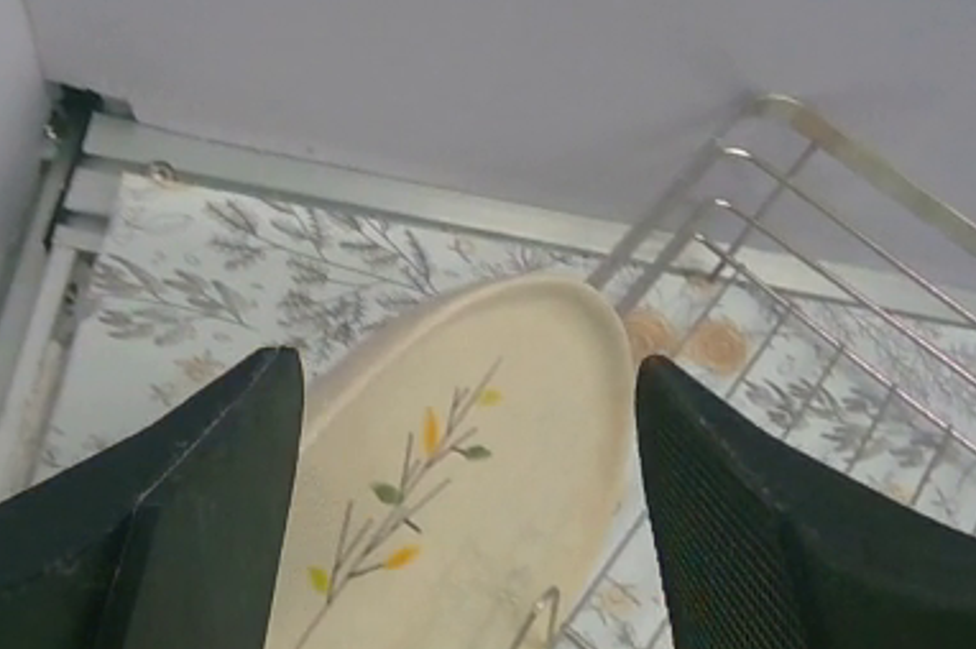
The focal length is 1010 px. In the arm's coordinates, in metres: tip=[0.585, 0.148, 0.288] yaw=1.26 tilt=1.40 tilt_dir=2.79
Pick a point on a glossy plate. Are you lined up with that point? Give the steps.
Glossy plate: pixel (466, 440)
Where the gripper would land if lowered straight down: (357, 547)
Error right in the picture ~ 0.029 m
Error up in the picture ~ 0.031 m
Picture right, in the arm's axes = (cos(yaw), sin(yaw)) = (cos(1.26), sin(1.26)) = (0.306, 0.952)
Picture up, in the arm's axes = (-sin(yaw), cos(yaw)) = (-0.952, 0.306)
Move = error right * picture right + error up * picture up = 0.029 * (0.306, 0.952) + 0.031 * (-0.952, 0.306) = (-0.021, 0.037) m
Target = tip + move = (0.585, 0.148) + (-0.021, 0.037) = (0.564, 0.185) m
Length of the move = sqrt((-0.021)**2 + 0.037**2) = 0.043 m
Lined up (within 0.02 m)? 0.043 >= 0.02, so no
